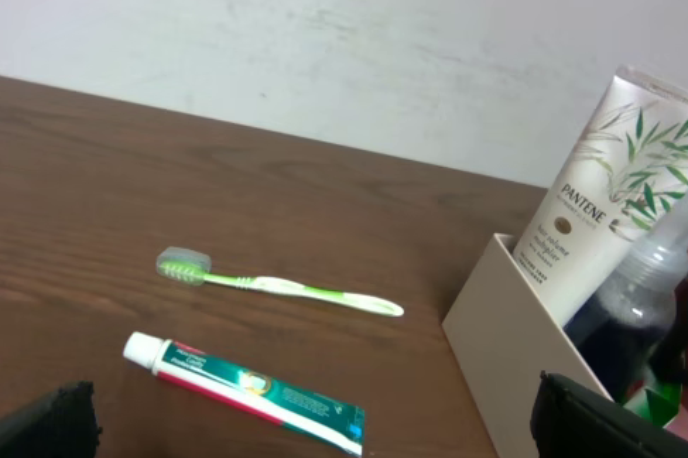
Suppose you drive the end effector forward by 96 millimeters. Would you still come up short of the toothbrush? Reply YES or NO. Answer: YES
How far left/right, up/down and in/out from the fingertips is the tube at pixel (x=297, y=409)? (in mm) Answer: 5 millimeters left, 127 millimeters down and 119 millimeters forward
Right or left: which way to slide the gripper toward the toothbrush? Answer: Left
